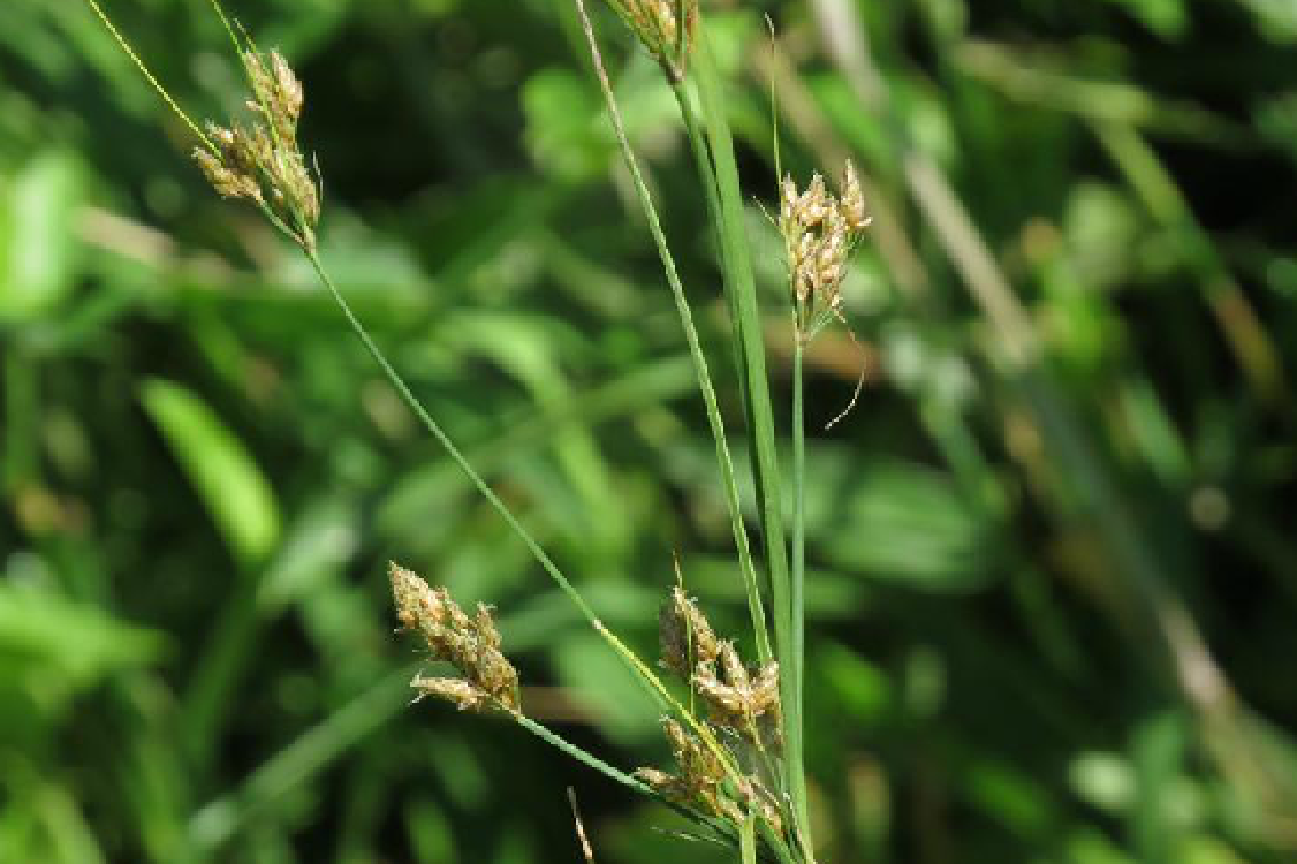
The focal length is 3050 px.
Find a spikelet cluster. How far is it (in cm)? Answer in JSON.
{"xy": [724, 715], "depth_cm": 22.5}
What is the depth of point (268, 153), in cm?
22.8
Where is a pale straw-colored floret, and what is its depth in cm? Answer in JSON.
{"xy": [266, 150], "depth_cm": 22.8}
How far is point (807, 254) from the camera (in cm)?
22.7
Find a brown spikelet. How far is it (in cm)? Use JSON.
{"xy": [454, 646], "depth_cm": 22.7}
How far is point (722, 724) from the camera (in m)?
0.226
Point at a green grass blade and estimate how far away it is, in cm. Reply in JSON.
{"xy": [756, 413], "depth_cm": 22.6}
